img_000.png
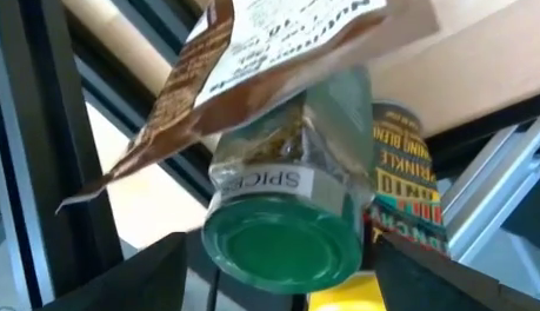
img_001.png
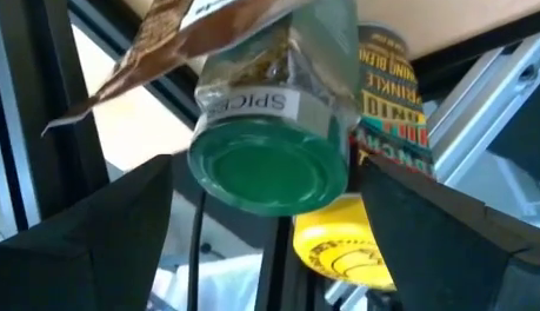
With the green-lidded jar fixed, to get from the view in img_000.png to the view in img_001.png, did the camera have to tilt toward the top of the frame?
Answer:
No
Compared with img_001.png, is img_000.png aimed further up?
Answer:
Yes
